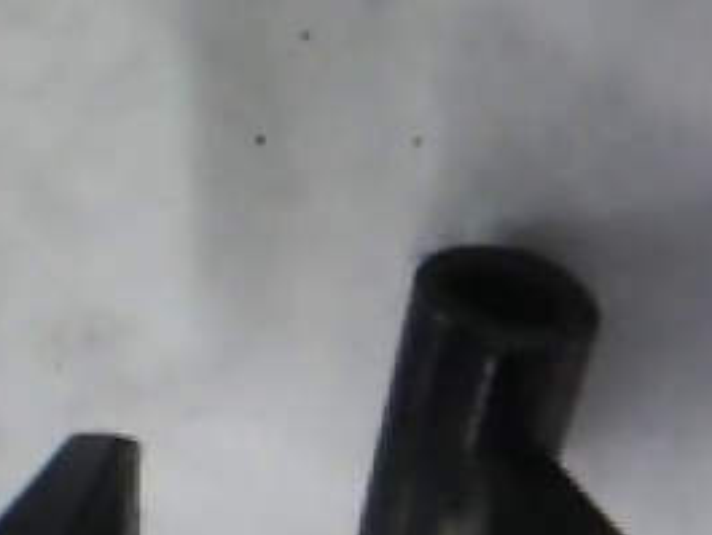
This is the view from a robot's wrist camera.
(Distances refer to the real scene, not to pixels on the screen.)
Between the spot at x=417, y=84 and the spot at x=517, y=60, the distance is 1.0 centimeters.
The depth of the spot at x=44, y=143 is 14.6 centimeters.
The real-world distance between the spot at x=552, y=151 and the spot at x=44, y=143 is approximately 5.7 centimeters.
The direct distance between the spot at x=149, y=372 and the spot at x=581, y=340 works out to 5.7 centimeters.
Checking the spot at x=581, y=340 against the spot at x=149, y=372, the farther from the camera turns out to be the spot at x=149, y=372.
